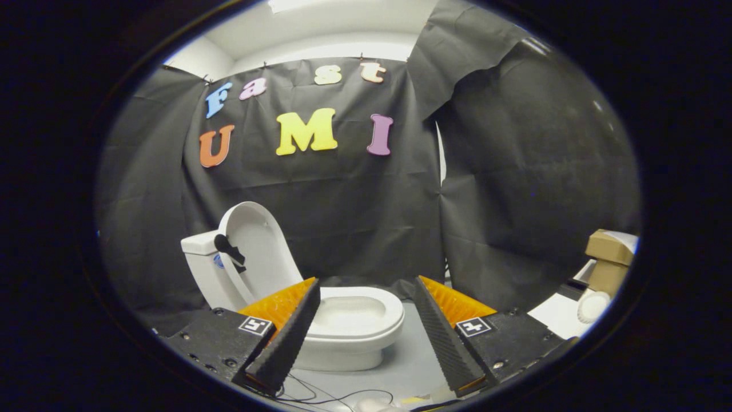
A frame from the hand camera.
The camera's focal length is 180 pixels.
Measured from the camera, the spot at (352, 76) is 101 cm away.
Of the spot at (524, 249) and the spot at (338, 105), nearest the camera position is the spot at (524, 249).
Between the spot at (521, 149) and the spot at (462, 246), the distance is 69 cm.
Of the spot at (249, 310) and the spot at (244, 115), the lower depth value goes to the spot at (249, 310).
